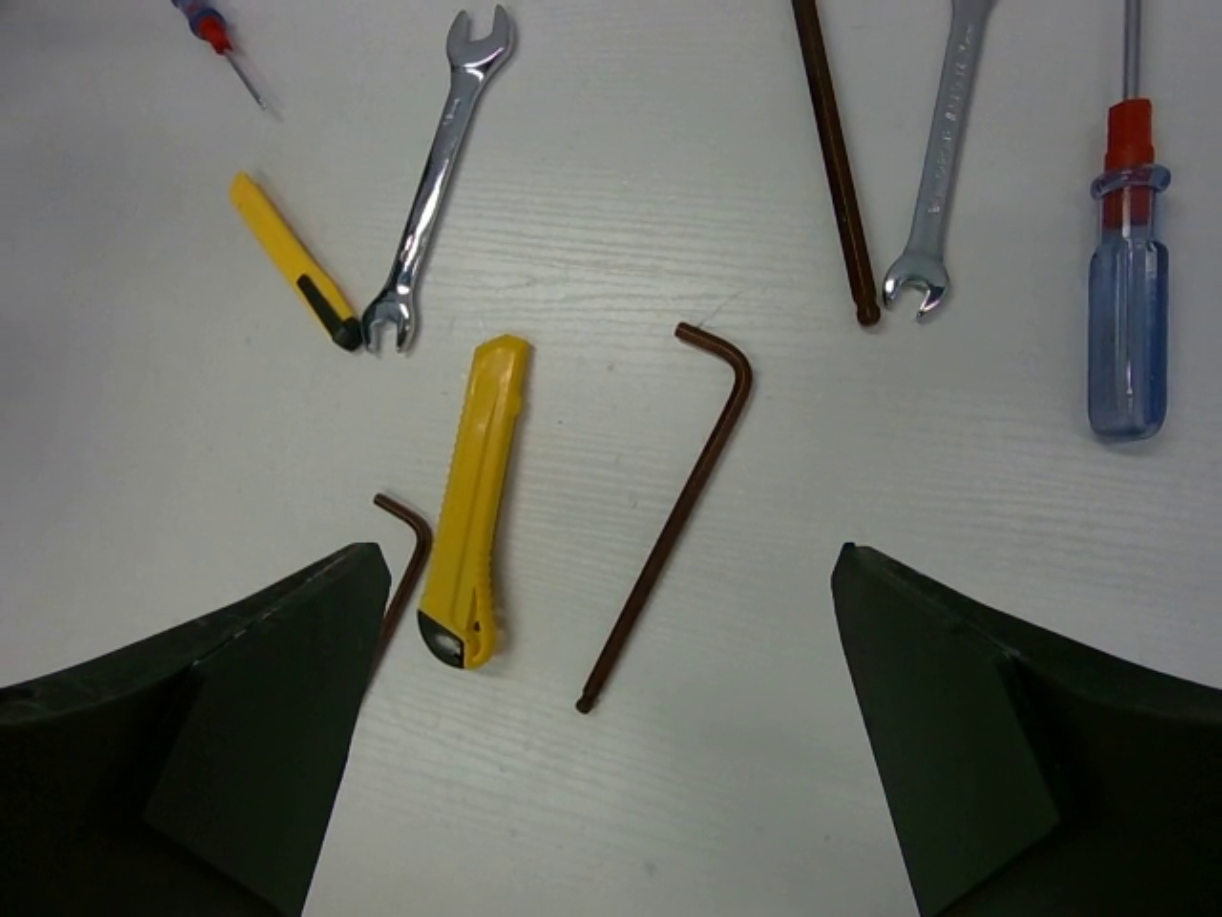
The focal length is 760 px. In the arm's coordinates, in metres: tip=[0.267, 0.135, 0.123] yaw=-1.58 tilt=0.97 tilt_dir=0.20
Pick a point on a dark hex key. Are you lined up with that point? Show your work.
Dark hex key: pixel (678, 514)
Going straight down, the gripper lands at: (712, 542)
Offset right in the image ≈ -0.011 m
Offset up in the image ≈ 0.010 m
Image right, in the arm's axes = (cos(yaw), sin(yaw)) = (cos(-1.58), sin(-1.58)) = (-0.009, -1.000)
Image up, in the arm's axes = (-sin(yaw), cos(yaw)) = (1.000, -0.009)
Move = offset right × image right + offset up × image up = -0.011 × (-0.009, -1.000) + 0.010 × (1.000, -0.009) = (0.010, 0.011) m
Goal = tip + move = (0.267, 0.135) + (0.010, 0.011) = (0.277, 0.146) m
Distance to move = √(0.010² + 0.011²) = 0.015 m
Lined up (within 0.02 m)? 0.015 < 0.02, so yes
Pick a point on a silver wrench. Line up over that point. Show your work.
Silver wrench: pixel (440, 182)
Going straight down, the gripper lands at: (712, 542)
Offset right in the image ≈ -0.108 m
Offset up in the image ≈ 0.146 m
Image right, in the arm's axes = (cos(yaw), sin(yaw)) = (cos(-1.58), sin(-1.58)) = (-0.009, -1.000)
Image up, in the arm's axes = (-sin(yaw), cos(yaw)) = (1.000, -0.009)
Move = offset right × image right + offset up × image up = -0.108 × (-0.009, -1.000) + 0.146 × (1.000, -0.009) = (0.147, 0.107) m
Goal = tip + move = (0.267, 0.135) + (0.147, 0.107) = (0.414, 0.242) m
Distance to move = √(0.147² + 0.107²) = 0.182 m
Already lined up (within 0.02 m)? 0.182 ≥ 0.02, so no
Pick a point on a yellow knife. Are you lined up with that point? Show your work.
Yellow knife: pixel (478, 501)
Going straight down, the gripper lands at: (712, 542)
Offset right in the image ≈ -0.086 m
Offset up in the image ≈ 0.015 m
Image right, in the arm's axes = (cos(yaw), sin(yaw)) = (cos(-1.58), sin(-1.58)) = (-0.009, -1.000)
Image up, in the arm's axes = (-sin(yaw), cos(yaw)) = (1.000, -0.009)
Move = offset right × image right + offset up × image up = -0.086 × (-0.009, -1.000) + 0.015 × (1.000, -0.009) = (0.016, 0.086) m
Goal = tip + move = (0.267, 0.135) + (0.016, 0.086) = (0.283, 0.221) m
Distance to move = √(0.016² + 0.086²) = 0.087 m
Lined up (within 0.02 m)? 0.087 ≥ 0.02, so no
